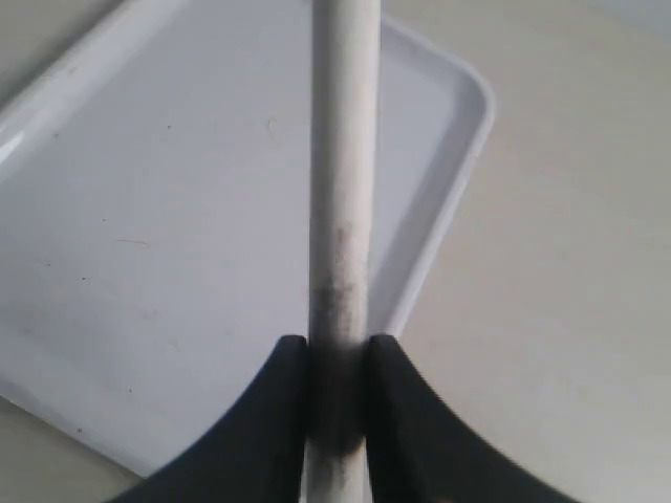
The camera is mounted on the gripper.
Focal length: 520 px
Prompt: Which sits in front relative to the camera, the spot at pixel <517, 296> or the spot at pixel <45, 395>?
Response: The spot at pixel <45, 395>

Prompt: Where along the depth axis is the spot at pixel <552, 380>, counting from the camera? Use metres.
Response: 0.247 m

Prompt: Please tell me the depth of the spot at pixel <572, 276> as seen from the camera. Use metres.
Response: 0.276 m

